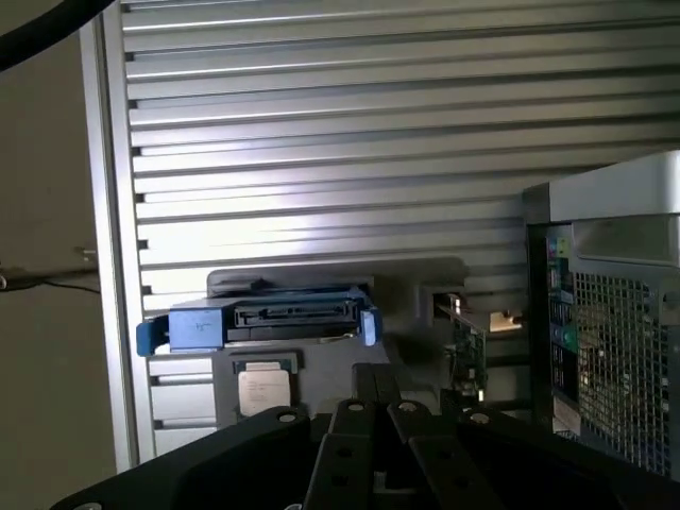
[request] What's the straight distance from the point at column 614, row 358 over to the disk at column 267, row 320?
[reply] About 0.218 meters apart.
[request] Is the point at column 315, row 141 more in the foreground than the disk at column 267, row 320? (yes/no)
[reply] no
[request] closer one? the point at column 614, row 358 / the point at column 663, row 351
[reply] The point at column 663, row 351.
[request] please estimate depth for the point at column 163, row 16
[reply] 0.356 meters, roughly.
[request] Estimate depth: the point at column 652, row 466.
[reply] Around 0.232 meters.
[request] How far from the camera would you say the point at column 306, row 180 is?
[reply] That's 0.357 meters.
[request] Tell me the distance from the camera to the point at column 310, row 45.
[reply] That's 0.353 meters.
